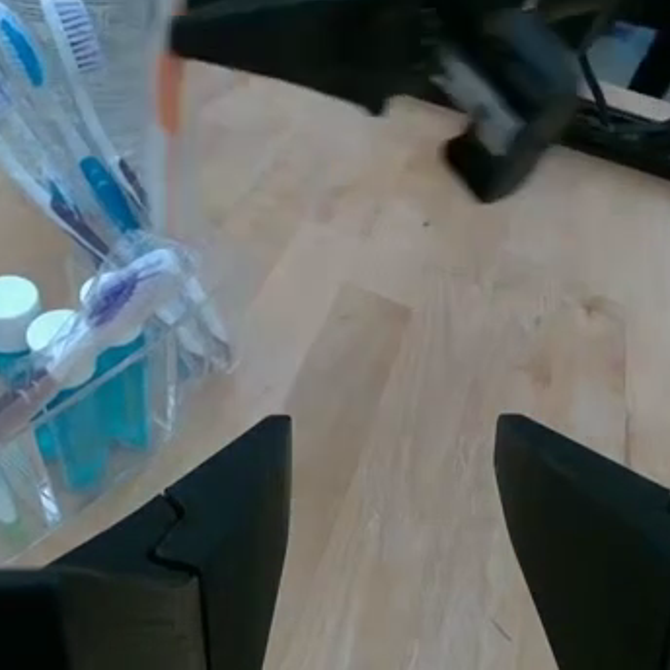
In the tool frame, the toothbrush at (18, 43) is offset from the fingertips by 12.2cm to the left, 7.4cm up and 14.7cm forward.
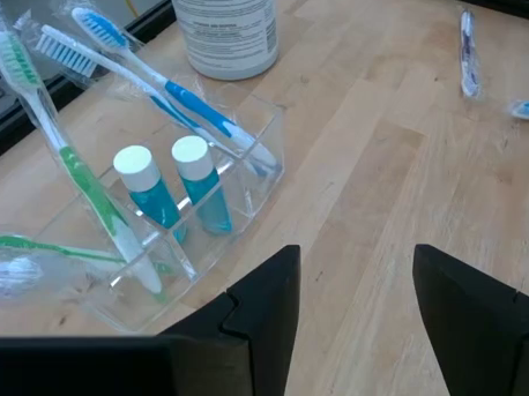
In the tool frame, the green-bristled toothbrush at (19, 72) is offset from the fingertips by 16.7cm to the left, 4.8cm up and 10.5cm forward.
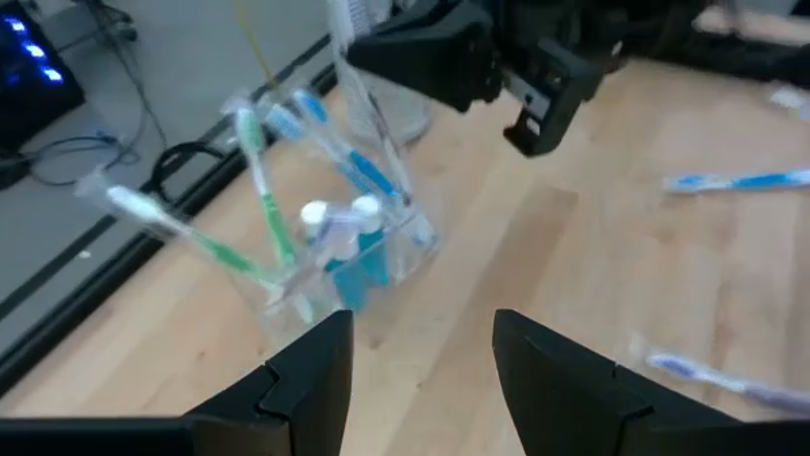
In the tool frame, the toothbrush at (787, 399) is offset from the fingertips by 28.5cm to the right, 15.6cm down and 16.4cm forward.
